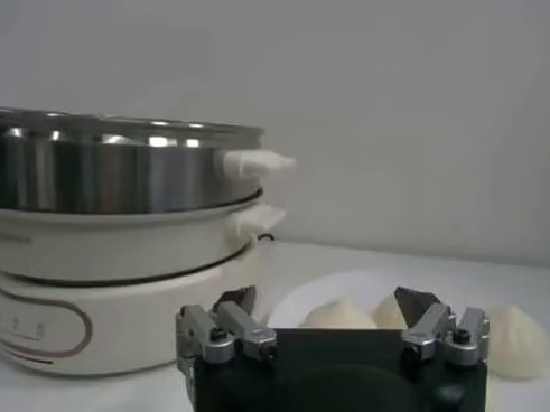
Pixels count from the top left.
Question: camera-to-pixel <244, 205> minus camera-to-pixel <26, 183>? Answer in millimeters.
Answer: 81 mm

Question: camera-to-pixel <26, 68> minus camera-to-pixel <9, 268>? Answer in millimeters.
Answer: 445 mm

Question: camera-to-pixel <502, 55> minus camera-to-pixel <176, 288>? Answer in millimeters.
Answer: 206 mm

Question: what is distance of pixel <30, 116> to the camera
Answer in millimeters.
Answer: 267 mm

